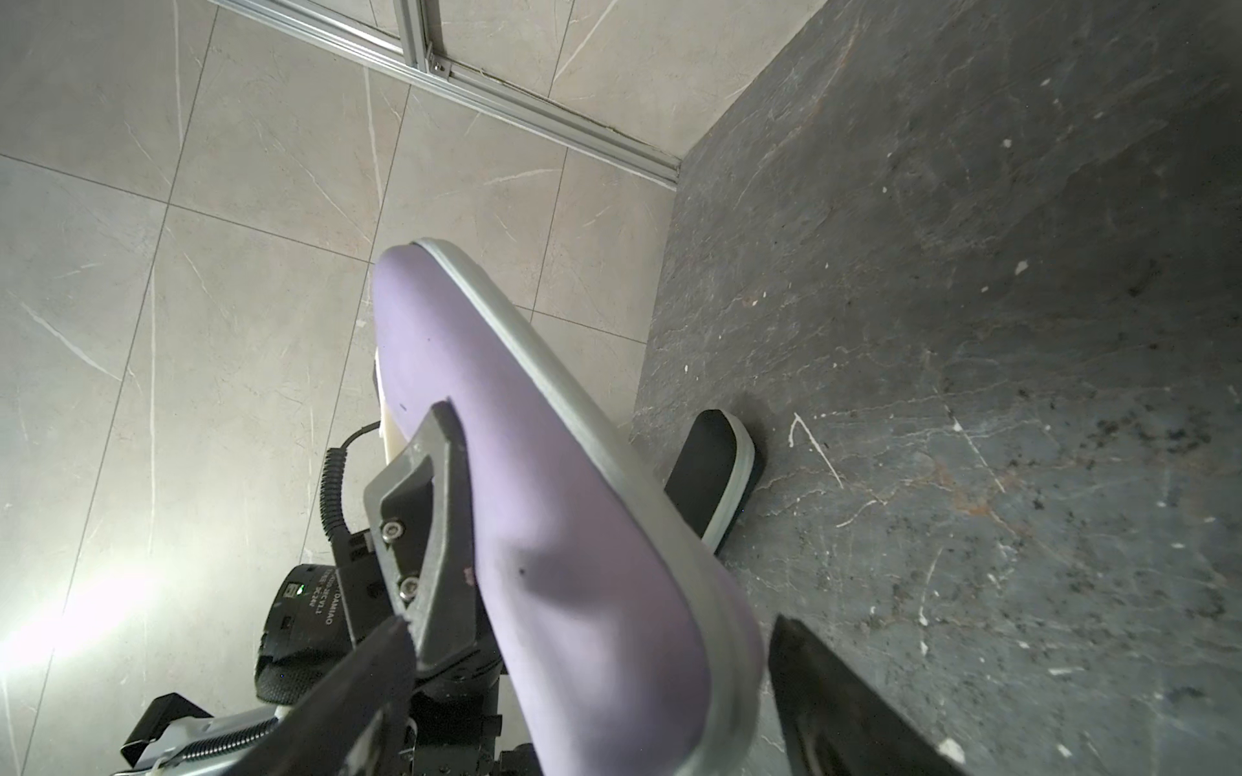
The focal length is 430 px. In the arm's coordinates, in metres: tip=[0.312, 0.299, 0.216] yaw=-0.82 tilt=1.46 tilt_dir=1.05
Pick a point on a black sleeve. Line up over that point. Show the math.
Black sleeve: at (713, 471)
Spot straight below the gripper: (1167, 721)
Offset right in the image ≈ -0.156 m
Offset up in the image ≈ 0.184 m
Image right, in the arm's axes = (cos(yaw), sin(yaw)) = (cos(-0.82), sin(-0.82)) = (0.682, -0.731)
Image up, in the arm's axes = (-sin(yaw), cos(yaw)) = (0.731, 0.682)
Move = offset right × image right + offset up × image up = -0.156 × (0.682, -0.731) + 0.184 × (0.731, 0.682) = (0.028, 0.240) m
New position = tip + move = (0.312, 0.299) + (0.028, 0.240) = (0.340, 0.539) m
Length of the move = √(0.028² + 0.240²) = 0.242 m
Lined up before moving (within 0.02 m)? 0.242 ≥ 0.02, so no
